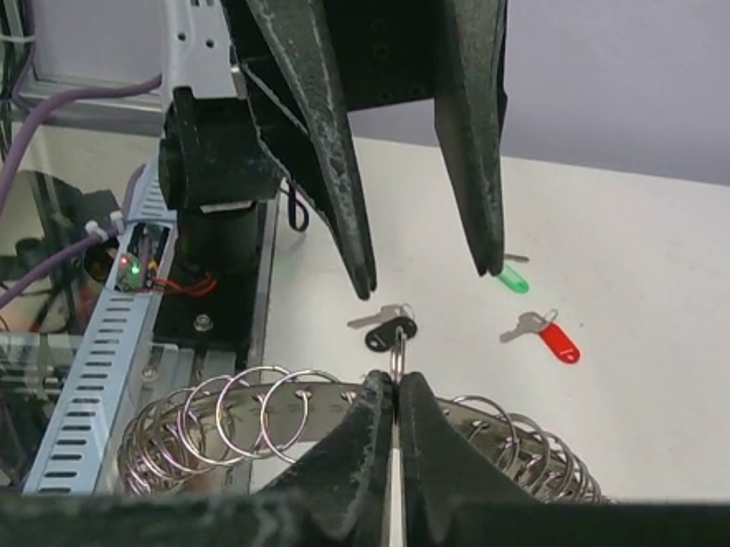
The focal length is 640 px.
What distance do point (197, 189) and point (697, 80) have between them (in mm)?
652

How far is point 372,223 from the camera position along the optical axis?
2.060ft

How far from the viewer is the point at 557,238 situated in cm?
65.8

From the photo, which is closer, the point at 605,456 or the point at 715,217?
the point at 605,456

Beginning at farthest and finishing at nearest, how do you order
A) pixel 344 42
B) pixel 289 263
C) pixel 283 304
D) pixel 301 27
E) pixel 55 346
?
pixel 55 346 > pixel 289 263 > pixel 283 304 > pixel 344 42 > pixel 301 27

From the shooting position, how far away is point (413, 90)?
0.659 feet

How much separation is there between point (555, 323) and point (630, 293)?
10.3 cm

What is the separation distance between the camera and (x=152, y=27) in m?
0.74

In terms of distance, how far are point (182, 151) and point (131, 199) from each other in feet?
0.65

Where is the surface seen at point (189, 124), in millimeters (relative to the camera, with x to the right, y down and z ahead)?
(-115, -97, 436)

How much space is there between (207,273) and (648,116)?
60.5cm

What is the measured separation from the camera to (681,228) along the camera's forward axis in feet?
2.33

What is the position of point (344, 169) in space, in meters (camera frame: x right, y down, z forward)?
(-0.004, -0.023, 0.144)

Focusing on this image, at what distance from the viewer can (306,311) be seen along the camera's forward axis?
1.711 ft

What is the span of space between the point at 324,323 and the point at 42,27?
49.4cm

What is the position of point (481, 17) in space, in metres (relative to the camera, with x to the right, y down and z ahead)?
(0.026, -0.057, 0.145)

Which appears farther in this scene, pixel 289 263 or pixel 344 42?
pixel 289 263

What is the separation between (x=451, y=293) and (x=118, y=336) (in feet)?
0.89

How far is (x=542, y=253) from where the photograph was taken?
24.90 inches

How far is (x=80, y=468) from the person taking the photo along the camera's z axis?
1.279 ft

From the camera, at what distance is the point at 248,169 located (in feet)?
1.49

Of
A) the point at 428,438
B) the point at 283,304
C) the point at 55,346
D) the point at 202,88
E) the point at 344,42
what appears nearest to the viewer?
the point at 428,438

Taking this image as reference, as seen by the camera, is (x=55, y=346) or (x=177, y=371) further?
(x=55, y=346)
